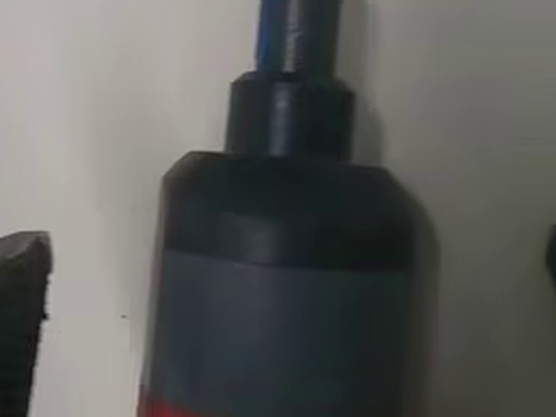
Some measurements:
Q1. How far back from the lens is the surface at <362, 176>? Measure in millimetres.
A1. 99 millimetres.

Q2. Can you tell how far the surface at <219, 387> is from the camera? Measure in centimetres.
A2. 9.7 centimetres.

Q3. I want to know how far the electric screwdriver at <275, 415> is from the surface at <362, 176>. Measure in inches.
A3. 1.1 inches.

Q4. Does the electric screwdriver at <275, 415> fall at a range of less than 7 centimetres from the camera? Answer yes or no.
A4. No.

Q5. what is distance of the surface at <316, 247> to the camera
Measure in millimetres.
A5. 94 millimetres.

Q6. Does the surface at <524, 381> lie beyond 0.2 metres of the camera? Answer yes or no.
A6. No.

